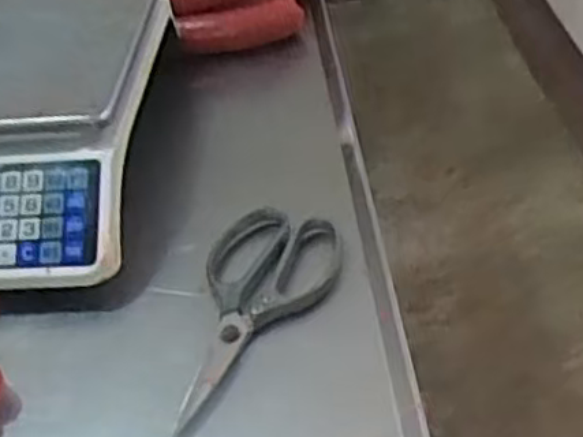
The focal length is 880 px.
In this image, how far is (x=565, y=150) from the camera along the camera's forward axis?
196.5cm

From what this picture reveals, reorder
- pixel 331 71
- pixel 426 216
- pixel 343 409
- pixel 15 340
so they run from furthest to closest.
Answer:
1. pixel 426 216
2. pixel 331 71
3. pixel 15 340
4. pixel 343 409

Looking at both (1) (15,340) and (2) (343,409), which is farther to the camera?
(1) (15,340)

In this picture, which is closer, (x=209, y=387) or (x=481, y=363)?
(x=209, y=387)

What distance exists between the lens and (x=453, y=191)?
6.408 feet

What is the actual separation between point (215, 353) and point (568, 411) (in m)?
1.06

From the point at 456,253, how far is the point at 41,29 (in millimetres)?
1204

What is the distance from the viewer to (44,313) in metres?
0.62

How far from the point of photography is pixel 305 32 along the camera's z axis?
86.1cm

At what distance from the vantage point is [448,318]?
168.7 centimetres

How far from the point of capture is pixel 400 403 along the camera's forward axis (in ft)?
1.73

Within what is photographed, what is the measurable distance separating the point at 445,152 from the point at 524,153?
181 millimetres

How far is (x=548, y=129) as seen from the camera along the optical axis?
78.99 inches

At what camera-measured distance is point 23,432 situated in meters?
0.55

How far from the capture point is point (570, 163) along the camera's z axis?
76.18 inches

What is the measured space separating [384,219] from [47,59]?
3.945 feet

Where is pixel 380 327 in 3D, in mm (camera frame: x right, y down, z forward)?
(59, 72, 583)

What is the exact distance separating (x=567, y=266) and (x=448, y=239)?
0.25 meters

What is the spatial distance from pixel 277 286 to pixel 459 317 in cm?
113.6

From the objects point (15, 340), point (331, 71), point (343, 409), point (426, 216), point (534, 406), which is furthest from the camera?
point (426, 216)

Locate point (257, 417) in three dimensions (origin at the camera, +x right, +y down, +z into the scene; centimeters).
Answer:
(-2.1, 12.2, 53.9)

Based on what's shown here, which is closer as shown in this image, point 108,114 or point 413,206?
point 108,114

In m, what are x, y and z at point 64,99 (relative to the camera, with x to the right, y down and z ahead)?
(-0.196, -0.103, 0.777)
